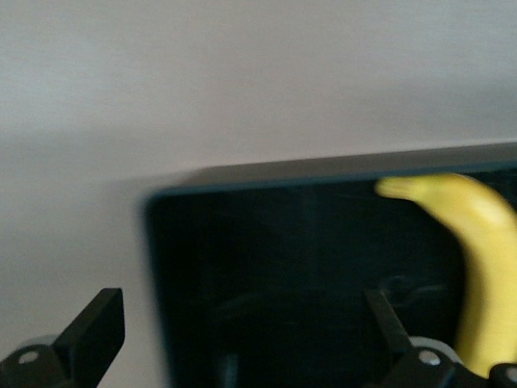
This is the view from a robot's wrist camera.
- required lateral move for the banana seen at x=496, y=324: right
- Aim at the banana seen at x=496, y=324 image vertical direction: down
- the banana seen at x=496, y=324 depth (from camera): 27.7 cm
